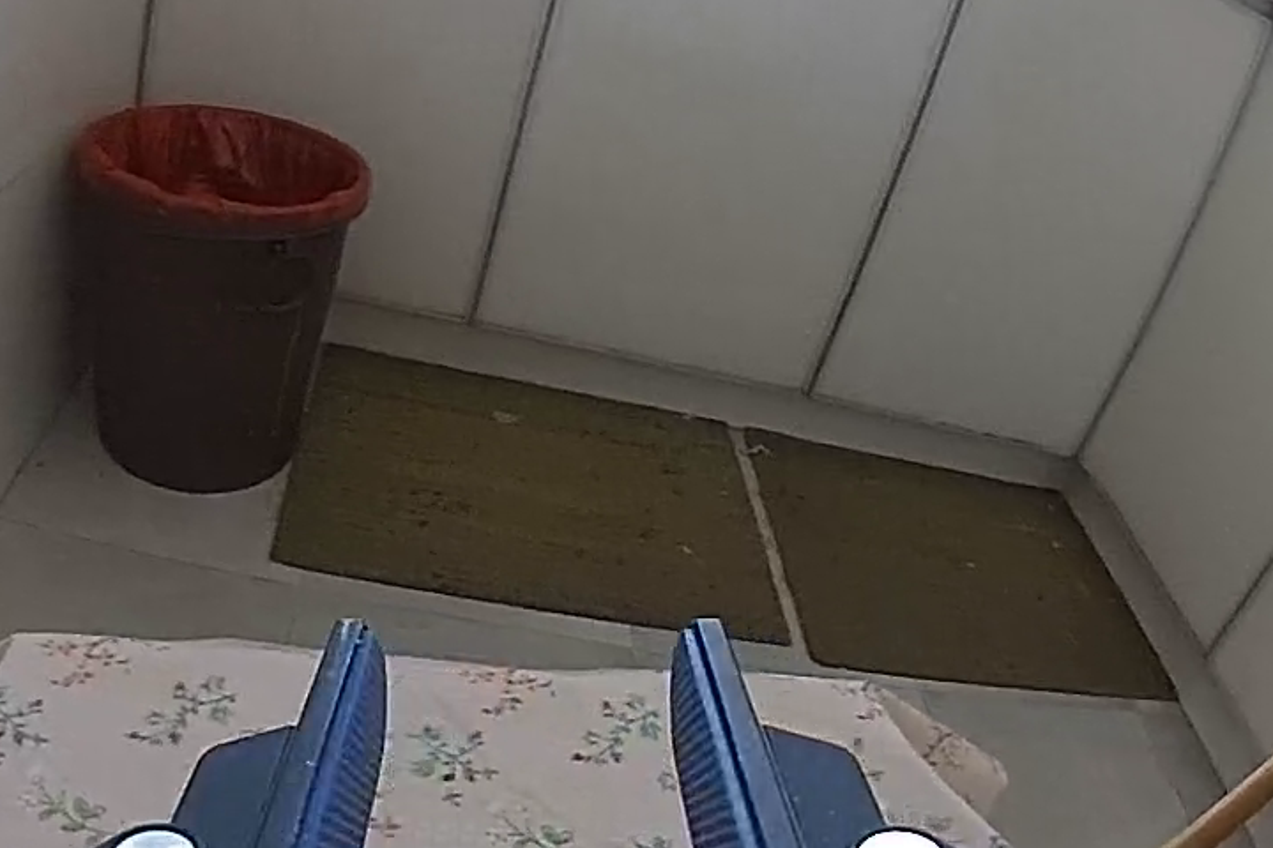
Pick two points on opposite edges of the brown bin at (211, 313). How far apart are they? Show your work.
Actual size ≈ 37.1 cm
Edge pixels: (132, 476), (238, 108)
Apparent size = √((238 − 132)² + (476 − 108)²) = 383 px
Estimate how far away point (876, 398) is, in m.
1.278
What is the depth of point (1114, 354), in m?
1.236
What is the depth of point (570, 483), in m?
1.144
